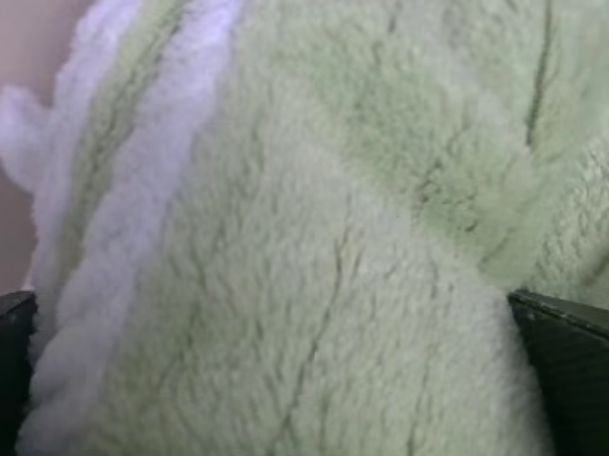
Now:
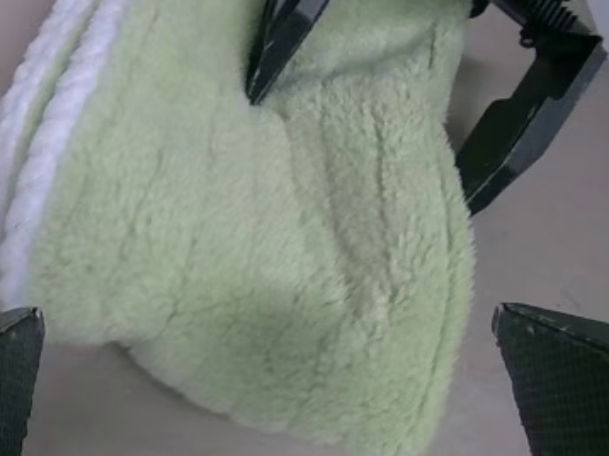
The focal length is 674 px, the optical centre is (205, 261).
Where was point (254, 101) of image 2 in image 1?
moved
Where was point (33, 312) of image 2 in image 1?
on the gripper
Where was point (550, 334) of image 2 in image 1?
on the gripper
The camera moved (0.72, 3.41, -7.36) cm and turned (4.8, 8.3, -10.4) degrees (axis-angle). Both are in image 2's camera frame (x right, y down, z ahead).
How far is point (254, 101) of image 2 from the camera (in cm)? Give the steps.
Same point in image 1: it moved, so can't triangulate
Depth by eye ~ 18.4 cm
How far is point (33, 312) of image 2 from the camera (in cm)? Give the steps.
Same point in image 1: it moves with the camera, so can't triangulate
Depth by eye ~ 10.1 cm
